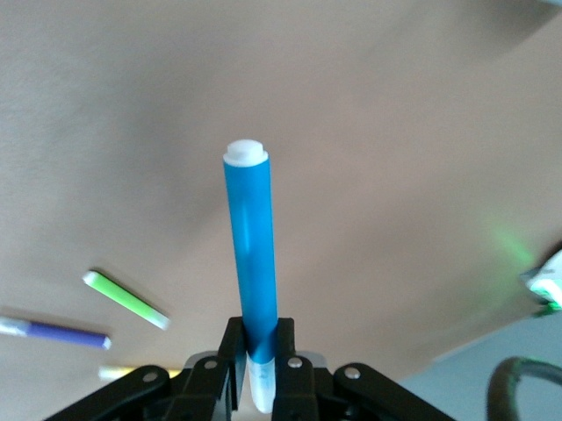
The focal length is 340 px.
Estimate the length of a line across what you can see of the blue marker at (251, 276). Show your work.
True span ≈ 1.4 cm
Edges: (238, 277), (274, 275)
Span in pixels = √((274 - 238)² + (277 - 275)²) = 36 px
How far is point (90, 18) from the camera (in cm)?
21.9
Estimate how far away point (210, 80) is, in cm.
25.9
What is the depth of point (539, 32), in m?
0.28
